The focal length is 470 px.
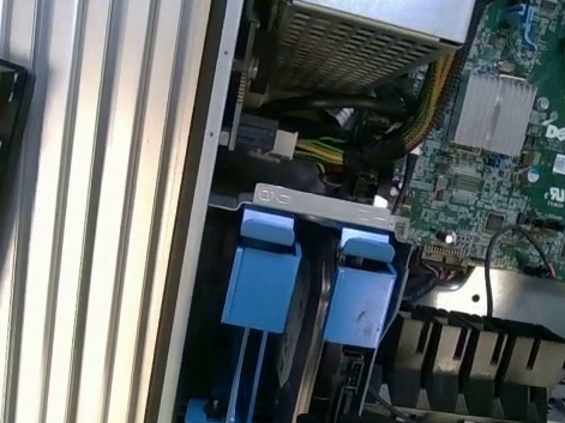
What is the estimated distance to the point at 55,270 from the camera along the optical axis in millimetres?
299

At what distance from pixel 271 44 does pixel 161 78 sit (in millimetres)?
143

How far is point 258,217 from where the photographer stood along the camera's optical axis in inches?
5.68

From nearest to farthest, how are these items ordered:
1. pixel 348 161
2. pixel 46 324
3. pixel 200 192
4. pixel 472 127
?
pixel 200 192 < pixel 348 161 < pixel 472 127 < pixel 46 324

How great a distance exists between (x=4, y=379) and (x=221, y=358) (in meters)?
0.201

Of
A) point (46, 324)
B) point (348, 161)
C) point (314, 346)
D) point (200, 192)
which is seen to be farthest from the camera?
point (46, 324)

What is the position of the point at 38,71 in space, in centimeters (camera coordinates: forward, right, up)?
(28.2, -14.2, 8.1)

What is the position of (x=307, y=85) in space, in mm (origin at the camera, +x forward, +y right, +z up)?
(243, 13, 63)

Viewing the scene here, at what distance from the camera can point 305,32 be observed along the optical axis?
15.6cm

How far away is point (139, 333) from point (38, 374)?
72 mm

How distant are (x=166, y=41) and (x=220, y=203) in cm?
17.8

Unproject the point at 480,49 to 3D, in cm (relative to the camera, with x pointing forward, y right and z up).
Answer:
(28.1, 11.7, 9.5)

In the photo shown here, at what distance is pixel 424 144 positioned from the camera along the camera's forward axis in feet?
0.935

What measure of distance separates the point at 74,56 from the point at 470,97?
23.1 cm

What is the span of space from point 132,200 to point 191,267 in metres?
0.179

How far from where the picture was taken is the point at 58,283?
0.300 metres

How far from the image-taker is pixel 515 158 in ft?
0.958

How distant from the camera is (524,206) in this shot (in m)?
0.297

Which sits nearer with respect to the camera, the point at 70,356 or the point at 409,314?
the point at 409,314

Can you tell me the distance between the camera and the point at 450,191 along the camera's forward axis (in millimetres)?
291

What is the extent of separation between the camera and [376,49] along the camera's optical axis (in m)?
0.159

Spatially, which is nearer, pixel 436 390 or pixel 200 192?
pixel 200 192

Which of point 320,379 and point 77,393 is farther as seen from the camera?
point 77,393
